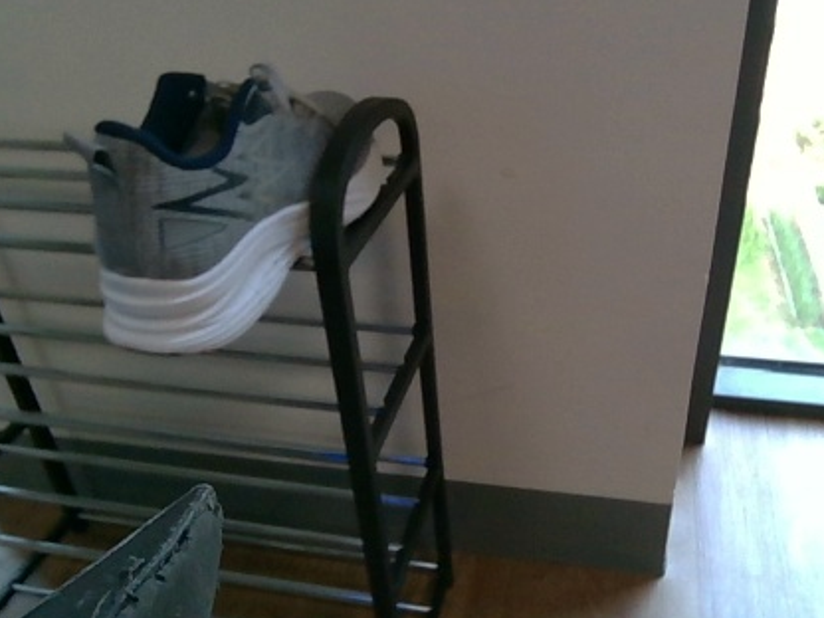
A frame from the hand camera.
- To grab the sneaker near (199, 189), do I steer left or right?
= left
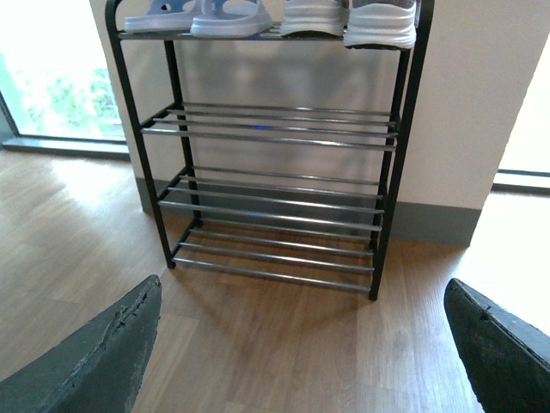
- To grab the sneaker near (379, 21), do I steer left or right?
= right
